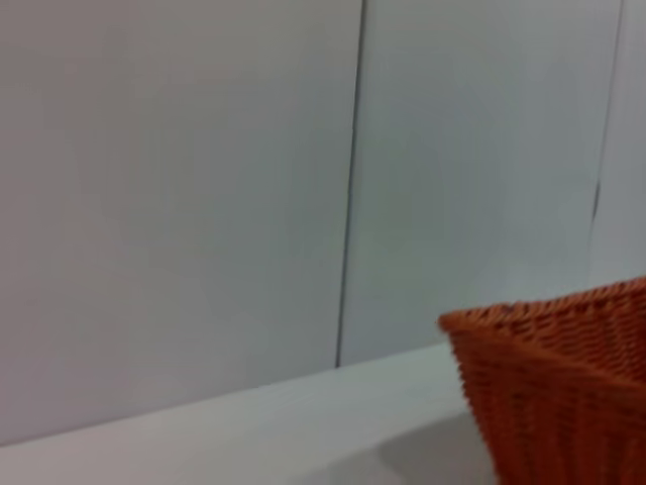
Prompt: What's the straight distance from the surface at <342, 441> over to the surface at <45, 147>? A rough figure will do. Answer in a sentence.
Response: The vector from the surface at <342, 441> to the surface at <45, 147> has a length of 278 millimetres.

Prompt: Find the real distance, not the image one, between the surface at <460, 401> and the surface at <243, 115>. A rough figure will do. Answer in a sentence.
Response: Taking depth into account, the surface at <460, 401> and the surface at <243, 115> are 298 millimetres apart.

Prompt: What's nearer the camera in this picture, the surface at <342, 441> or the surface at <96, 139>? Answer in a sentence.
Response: Looking at the surface at <342, 441> and the surface at <96, 139>, the camera sits closer to the surface at <96, 139>.

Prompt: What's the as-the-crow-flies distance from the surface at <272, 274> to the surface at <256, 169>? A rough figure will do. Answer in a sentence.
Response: The real-world distance between the surface at <272, 274> and the surface at <256, 169> is approximately 85 millimetres.

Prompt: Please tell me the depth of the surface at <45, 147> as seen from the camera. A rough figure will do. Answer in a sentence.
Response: In camera coordinates, the surface at <45, 147> has a depth of 364 millimetres.

